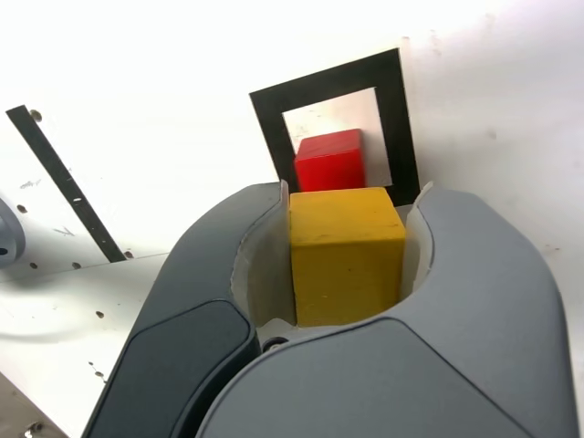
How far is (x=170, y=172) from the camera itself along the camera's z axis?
0.278m

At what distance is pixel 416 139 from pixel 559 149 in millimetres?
89

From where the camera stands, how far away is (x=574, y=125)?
21.7 cm

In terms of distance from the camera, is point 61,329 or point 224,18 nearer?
point 224,18

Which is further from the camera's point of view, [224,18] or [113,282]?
[113,282]

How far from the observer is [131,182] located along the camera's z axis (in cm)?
28.8

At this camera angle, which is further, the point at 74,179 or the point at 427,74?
the point at 74,179

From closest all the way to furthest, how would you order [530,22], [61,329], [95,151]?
[530,22], [95,151], [61,329]

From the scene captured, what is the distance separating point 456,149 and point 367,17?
0.101 meters

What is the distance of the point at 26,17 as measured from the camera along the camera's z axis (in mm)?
234

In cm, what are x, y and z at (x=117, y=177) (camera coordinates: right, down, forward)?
(-14.0, -3.4, 28.8)

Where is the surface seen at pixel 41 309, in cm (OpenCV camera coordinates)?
(-27.6, 10.1, 39.3)

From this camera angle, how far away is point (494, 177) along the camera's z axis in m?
0.241

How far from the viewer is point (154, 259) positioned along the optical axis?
0.328 meters

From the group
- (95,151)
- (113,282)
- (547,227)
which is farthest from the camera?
(113,282)

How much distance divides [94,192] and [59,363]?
282 millimetres

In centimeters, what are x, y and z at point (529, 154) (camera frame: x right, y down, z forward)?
(15.7, -4.2, 23.0)

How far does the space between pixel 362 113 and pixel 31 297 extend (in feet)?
1.296

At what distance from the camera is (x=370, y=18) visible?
20.5 centimetres

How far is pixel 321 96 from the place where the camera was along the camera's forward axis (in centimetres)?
23.1

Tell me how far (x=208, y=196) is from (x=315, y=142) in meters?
0.101

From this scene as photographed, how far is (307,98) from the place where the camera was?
0.233 meters

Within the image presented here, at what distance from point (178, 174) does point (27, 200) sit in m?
0.152
